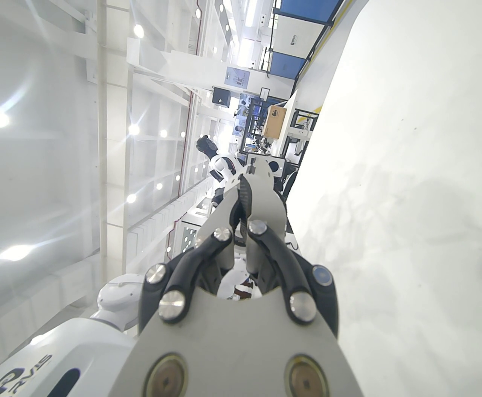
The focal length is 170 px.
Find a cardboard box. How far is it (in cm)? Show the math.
Position in the image: (276, 113)
Opposite edges: (270, 137), (278, 106)
Apparent span = √((278 - 270)² + (137 - 106)²) = 32 px
True span ≈ 31.7 cm
Depth = focal length × true span / apparent span = 170 × 31.7 / 32 = 168.4 cm
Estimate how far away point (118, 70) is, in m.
2.767
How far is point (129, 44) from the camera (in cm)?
266.6
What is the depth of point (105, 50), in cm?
266.1
